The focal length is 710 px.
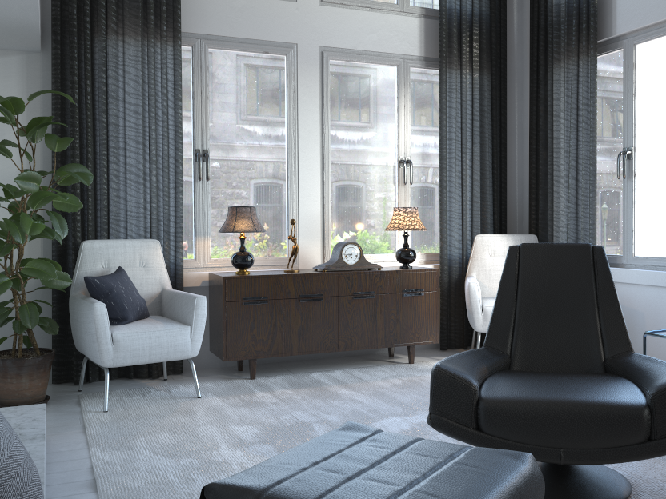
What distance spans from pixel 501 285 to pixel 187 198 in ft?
7.64

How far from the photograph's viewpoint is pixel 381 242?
16.2 feet

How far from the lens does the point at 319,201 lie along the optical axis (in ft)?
15.6

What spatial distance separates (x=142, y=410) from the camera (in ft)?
11.4

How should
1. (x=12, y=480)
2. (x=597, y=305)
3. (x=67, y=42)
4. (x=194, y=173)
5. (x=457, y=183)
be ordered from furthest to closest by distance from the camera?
(x=457, y=183) → (x=194, y=173) → (x=67, y=42) → (x=597, y=305) → (x=12, y=480)

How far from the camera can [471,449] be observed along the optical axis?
164 cm

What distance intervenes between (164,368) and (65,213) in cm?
104

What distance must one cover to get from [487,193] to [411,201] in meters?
0.55

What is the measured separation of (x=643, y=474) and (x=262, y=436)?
150cm

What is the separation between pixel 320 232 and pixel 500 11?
6.94 feet

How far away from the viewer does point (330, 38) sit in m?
4.73

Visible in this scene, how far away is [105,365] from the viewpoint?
348 cm

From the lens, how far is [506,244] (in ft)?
16.1

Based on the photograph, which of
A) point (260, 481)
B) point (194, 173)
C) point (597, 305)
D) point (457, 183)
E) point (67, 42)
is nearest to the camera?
point (260, 481)

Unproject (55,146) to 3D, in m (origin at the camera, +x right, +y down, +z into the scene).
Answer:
(-1.33, -0.49, 3.46)

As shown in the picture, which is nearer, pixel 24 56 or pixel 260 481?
pixel 260 481

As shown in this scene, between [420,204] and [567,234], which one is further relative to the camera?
[420,204]

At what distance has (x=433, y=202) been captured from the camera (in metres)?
5.09

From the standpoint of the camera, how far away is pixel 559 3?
188 inches

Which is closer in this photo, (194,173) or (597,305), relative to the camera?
(597,305)

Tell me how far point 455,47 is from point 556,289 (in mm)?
2701

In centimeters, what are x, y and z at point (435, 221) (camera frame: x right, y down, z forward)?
(74, -20, 510)

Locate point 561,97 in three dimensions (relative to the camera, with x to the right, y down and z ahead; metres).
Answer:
(1.55, -1.03, 4.74)
